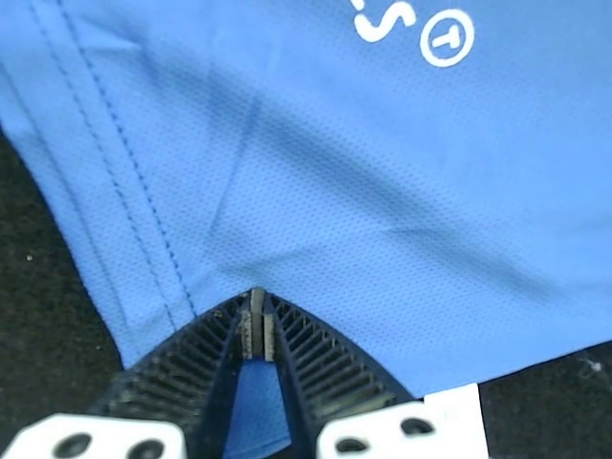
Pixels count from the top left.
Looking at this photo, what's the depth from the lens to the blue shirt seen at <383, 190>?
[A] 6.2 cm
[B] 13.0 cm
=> B
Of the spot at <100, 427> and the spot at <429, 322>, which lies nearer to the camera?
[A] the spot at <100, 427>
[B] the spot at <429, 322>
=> A
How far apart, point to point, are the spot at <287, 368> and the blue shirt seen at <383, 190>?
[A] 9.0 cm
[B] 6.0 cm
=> B
